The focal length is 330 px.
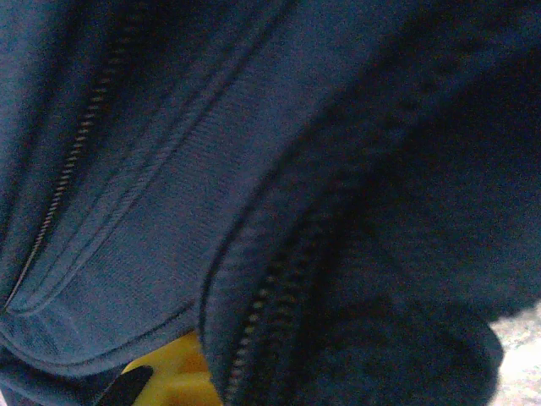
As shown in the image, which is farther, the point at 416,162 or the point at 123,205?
the point at 123,205

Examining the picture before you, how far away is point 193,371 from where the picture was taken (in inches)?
2.45

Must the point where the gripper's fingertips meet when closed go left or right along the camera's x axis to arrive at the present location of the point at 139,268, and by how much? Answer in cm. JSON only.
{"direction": "left", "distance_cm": 3.9}

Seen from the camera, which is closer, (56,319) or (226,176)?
(226,176)

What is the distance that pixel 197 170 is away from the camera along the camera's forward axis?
0.081 m

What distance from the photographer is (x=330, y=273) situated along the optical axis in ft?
0.233

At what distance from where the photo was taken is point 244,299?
0.069m

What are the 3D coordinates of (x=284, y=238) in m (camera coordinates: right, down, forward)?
(0.003, 0.007, 0.068)

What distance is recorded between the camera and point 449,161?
0.066 meters

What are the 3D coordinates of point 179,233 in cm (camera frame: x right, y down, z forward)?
(-2.4, 0.8, 8.6)

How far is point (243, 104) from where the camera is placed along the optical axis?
0.237 feet

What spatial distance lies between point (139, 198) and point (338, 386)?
6.7cm

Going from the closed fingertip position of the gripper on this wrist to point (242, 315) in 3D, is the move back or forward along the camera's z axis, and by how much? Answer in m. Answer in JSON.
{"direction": "back", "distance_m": 0.023}

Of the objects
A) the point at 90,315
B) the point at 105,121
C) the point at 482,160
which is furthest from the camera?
the point at 90,315

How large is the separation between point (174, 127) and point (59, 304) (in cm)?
8.3

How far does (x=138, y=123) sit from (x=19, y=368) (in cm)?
12.5

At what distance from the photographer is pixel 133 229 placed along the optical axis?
3.70 inches

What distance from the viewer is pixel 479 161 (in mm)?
65

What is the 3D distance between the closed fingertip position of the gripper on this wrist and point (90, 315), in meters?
0.064

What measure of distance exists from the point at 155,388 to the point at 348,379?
3.4cm

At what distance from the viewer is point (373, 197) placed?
70mm

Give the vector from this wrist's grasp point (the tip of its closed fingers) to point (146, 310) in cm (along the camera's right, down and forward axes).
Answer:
(-3.8, -0.4, 0.3)

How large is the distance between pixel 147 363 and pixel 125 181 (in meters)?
0.047

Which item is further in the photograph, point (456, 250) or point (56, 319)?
point (56, 319)

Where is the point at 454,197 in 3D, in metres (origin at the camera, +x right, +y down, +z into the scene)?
(0.037, -0.001, 0.067)

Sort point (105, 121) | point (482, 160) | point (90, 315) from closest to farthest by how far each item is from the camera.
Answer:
point (482, 160) → point (105, 121) → point (90, 315)

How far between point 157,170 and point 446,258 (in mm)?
71
